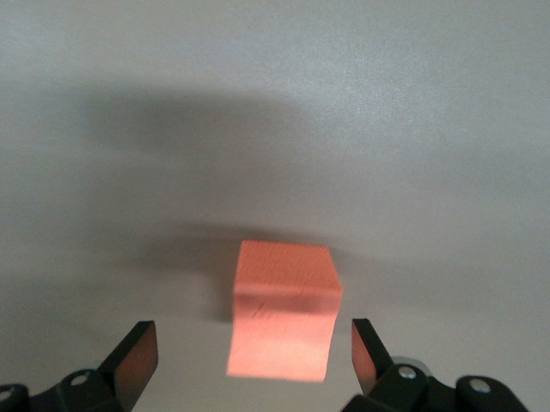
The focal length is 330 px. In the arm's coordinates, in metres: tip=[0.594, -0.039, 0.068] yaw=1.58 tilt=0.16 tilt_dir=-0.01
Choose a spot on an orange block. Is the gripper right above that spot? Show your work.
Orange block: pixel (287, 289)
Going straight down, the gripper lands at: (256, 312)
Error right in the picture: about 0.017 m
Error up in the picture: about 0.013 m
Picture right, in the arm's axes = (cos(yaw), sin(yaw)) = (cos(1.58), sin(1.58)) = (-0.009, 1.000)
Picture up, in the arm's axes = (-sin(yaw), cos(yaw)) = (-1.000, -0.009)
Move = error right * picture right + error up * picture up = 0.017 * (-0.009, 1.000) + 0.013 * (-1.000, -0.009) = (-0.013, 0.017) m
Target = tip + move = (0.594, -0.039) + (-0.013, 0.017) = (0.581, -0.022) m
Distance to move = sqrt((-0.013)^2 + 0.017^2) = 0.021 m
Lined up (within 0.02 m)? 0.021 >= 0.02, so no
